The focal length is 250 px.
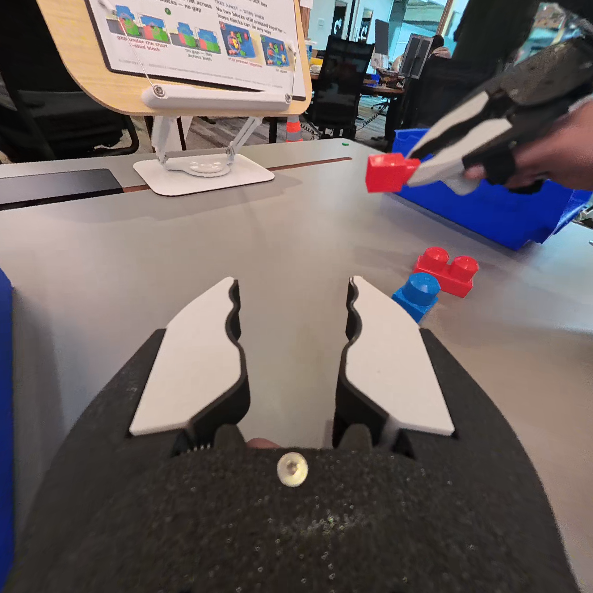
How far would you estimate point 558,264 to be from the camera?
375mm

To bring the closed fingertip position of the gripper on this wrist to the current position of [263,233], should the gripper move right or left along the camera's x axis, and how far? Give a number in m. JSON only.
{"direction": "left", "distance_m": 0.045}

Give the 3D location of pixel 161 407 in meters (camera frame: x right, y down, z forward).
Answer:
(-0.035, 0.029, 0.064)

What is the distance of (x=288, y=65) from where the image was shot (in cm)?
39.7

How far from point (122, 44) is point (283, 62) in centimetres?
22.8

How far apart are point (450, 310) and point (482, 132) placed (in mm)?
174

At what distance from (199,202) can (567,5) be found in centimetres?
40.5

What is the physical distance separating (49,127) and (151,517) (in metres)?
1.66

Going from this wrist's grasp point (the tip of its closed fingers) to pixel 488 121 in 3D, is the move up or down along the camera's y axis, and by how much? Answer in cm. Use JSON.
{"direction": "up", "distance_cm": 15.4}

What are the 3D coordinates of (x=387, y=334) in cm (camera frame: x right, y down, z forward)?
(3.2, 1.3, 8.8)

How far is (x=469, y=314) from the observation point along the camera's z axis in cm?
27.3

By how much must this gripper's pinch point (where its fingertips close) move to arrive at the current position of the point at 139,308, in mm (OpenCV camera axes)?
(-144, 20, 86)

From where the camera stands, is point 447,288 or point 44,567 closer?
point 44,567

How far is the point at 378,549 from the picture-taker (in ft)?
0.13

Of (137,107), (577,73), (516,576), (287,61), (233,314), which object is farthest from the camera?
(287,61)

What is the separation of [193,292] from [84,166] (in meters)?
0.39

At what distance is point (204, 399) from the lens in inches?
2.61

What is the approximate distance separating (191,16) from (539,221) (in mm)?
531

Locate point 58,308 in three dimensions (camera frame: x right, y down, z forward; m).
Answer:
(-0.210, 0.010, 0.219)

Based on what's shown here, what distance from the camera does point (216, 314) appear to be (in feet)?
0.32

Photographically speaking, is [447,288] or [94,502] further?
[447,288]

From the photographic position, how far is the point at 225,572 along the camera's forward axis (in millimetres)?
38

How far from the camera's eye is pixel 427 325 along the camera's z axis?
255 millimetres

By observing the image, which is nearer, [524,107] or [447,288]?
[524,107]

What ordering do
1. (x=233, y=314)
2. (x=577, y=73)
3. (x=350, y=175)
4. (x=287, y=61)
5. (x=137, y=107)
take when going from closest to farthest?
(x=233, y=314)
(x=577, y=73)
(x=137, y=107)
(x=287, y=61)
(x=350, y=175)

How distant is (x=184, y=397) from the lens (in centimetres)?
6.7

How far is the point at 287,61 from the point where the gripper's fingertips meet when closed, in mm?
444
